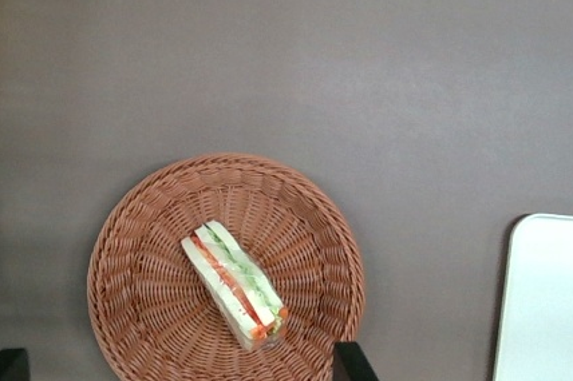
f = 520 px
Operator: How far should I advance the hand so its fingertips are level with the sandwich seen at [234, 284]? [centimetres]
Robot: 32.8
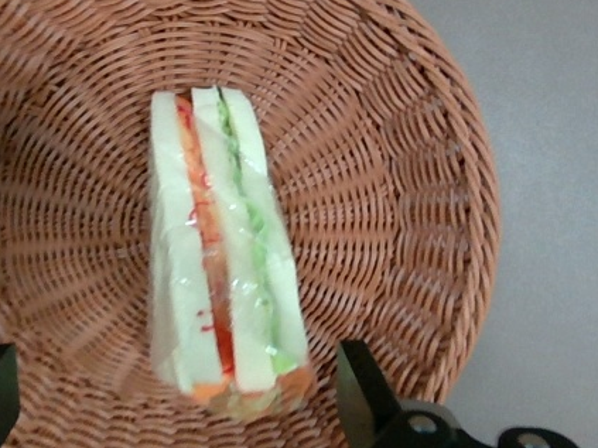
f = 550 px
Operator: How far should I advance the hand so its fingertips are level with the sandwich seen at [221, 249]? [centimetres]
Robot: 4.5
